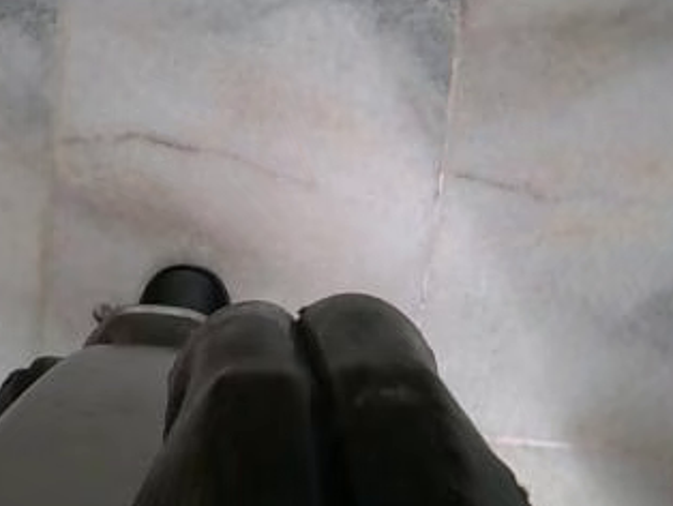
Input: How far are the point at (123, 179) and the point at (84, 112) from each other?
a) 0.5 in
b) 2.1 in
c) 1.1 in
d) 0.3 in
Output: b) 2.1 in
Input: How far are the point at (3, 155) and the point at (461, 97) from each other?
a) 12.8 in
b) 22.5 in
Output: a) 12.8 in
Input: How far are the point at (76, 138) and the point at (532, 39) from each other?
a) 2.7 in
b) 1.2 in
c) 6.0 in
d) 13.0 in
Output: d) 13.0 in
